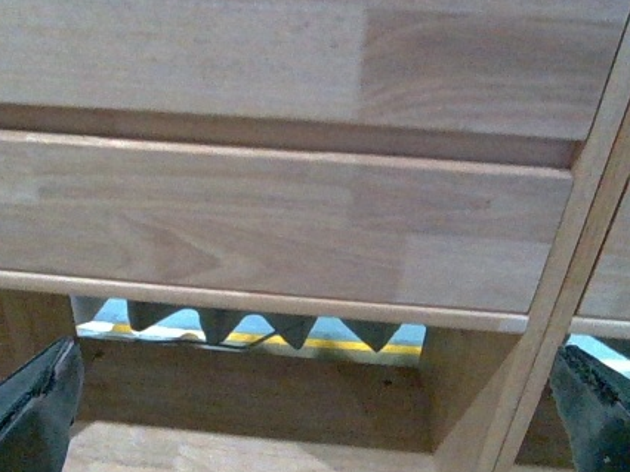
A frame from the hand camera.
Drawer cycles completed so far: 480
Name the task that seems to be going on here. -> Possibly opening or closing drawers
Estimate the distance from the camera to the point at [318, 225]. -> 47.2 cm.
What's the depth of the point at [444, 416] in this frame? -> 76.3 cm.
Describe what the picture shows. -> A gripper's dark fingers are in front of a wooden cabinet with wide drawer-like panels above an open compartment, through which dark pointed shapes and a blue, white and yellow striped area can be seen.
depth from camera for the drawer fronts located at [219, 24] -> 39.2 cm.
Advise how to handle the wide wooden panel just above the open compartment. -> Pull gently and evenly by its edge
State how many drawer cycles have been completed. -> 480 drawer cycles have been completed.
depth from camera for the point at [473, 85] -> 40.9 cm.
